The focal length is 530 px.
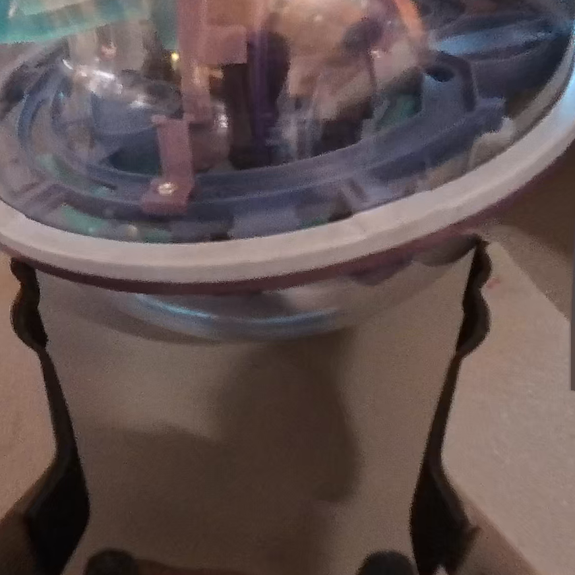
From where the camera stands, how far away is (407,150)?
0.086m

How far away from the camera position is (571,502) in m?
0.070

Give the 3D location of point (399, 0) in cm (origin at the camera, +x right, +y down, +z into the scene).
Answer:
(1.7, -4.7, 8.6)

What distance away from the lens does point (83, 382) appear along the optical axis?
0.185 m

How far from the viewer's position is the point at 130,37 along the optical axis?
0.083 metres

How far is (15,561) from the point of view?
63 mm

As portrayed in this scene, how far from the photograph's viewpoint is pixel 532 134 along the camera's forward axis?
0.094 m

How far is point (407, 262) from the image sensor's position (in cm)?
9.4

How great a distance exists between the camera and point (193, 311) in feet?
0.334

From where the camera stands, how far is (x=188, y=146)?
84mm
